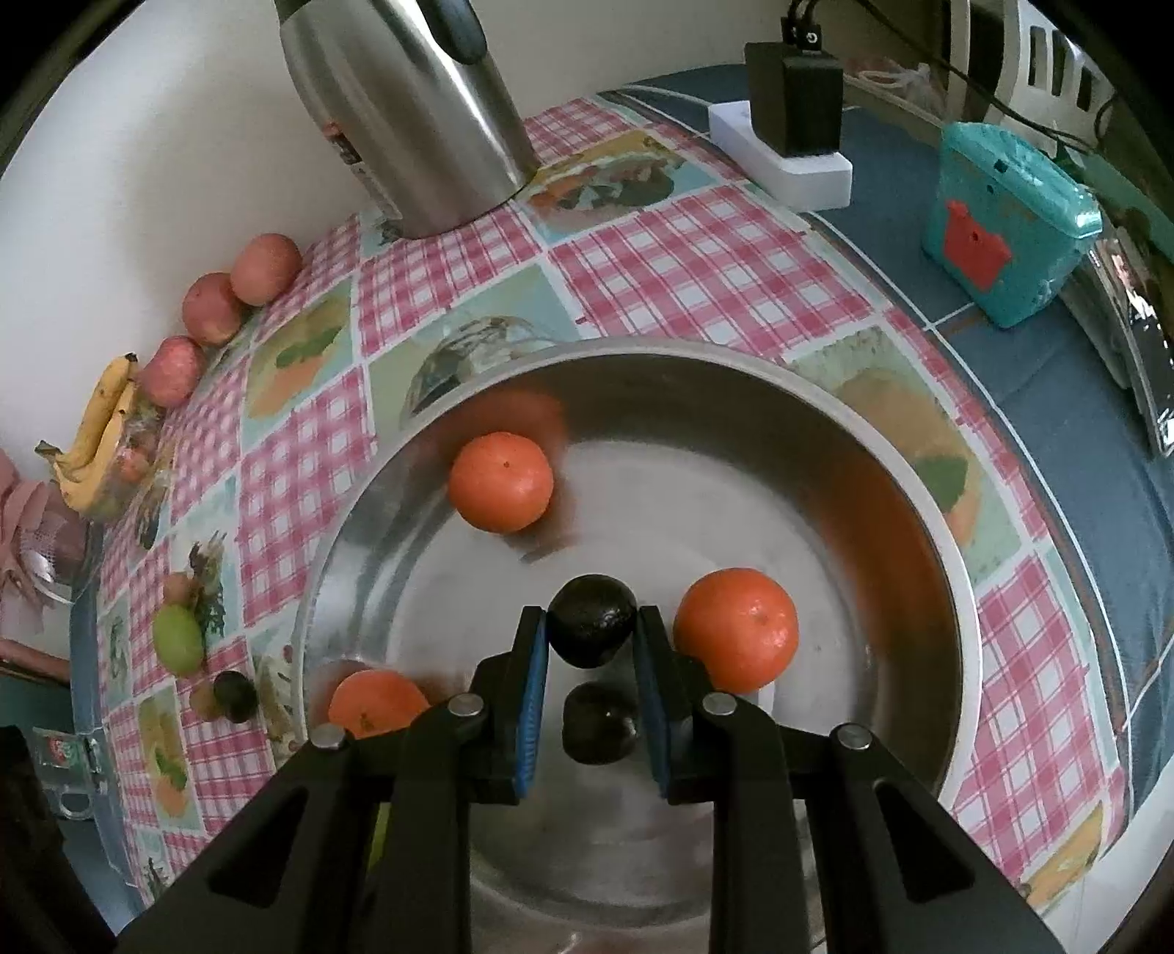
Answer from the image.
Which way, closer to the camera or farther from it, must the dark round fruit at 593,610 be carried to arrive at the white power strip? Farther.
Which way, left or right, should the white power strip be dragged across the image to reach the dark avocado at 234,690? Left.
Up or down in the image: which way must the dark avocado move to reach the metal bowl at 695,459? Up.
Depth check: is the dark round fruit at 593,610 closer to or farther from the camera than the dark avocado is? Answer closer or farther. Closer.
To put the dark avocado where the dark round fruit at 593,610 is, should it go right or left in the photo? Right.
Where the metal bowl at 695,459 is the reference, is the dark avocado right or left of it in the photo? Left.
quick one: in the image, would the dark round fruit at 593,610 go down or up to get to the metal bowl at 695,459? Up.
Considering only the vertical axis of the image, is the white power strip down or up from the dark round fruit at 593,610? Up.
